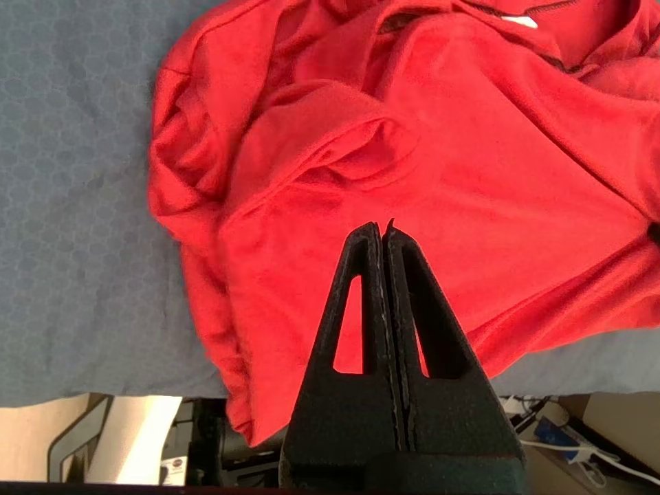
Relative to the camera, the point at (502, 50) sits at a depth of 9.5 inches.
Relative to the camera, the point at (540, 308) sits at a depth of 12.5 inches.
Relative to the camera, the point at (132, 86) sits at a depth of 7.5 inches.
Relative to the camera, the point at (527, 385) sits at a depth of 17.4 inches.
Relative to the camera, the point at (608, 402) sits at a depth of 50.7 inches.
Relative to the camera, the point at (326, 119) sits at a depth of 7.5 inches.
